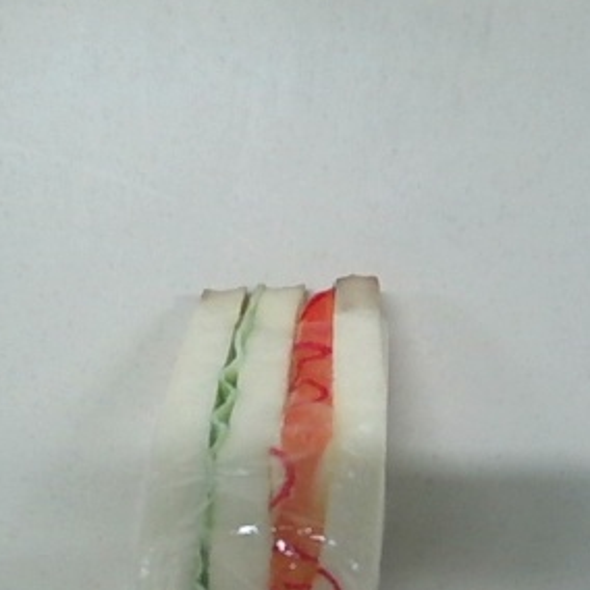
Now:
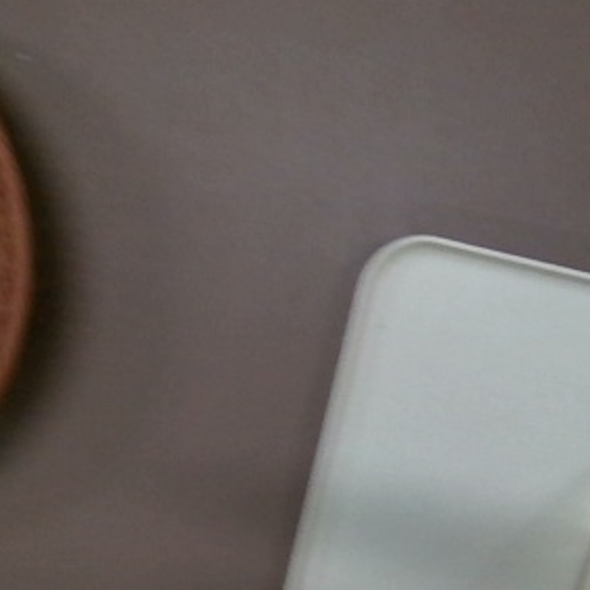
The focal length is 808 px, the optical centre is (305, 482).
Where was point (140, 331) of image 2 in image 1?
out of view
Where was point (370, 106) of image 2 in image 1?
out of view
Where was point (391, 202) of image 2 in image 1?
out of view
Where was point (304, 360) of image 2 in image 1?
out of view
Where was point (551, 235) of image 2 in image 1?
out of view
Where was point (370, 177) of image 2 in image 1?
out of view
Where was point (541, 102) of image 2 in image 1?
out of view
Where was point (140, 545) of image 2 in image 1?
out of view
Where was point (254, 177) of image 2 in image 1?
out of view
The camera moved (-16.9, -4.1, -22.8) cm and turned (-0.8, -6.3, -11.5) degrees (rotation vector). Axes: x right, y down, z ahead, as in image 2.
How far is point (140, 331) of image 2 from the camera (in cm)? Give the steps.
Match in image 1: out of view, so can't triangulate
Depth by eye ≈ 46.5 cm
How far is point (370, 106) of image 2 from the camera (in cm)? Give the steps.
Match in image 1: out of view, so can't triangulate
Depth by eye ≈ 42.5 cm
